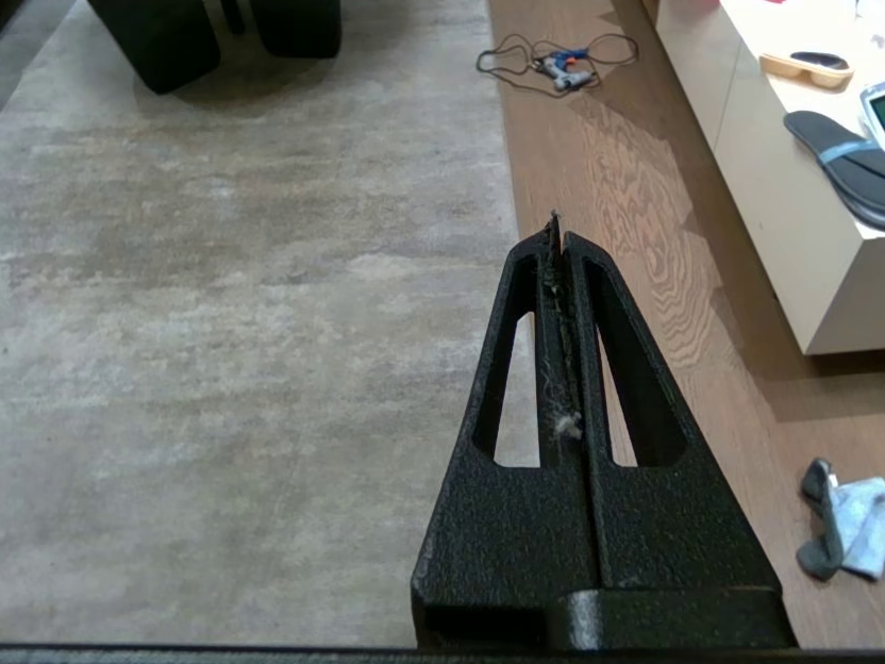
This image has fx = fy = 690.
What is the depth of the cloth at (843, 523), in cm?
107.3
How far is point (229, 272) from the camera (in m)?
1.509
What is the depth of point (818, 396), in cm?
127.3
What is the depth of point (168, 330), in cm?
140.7
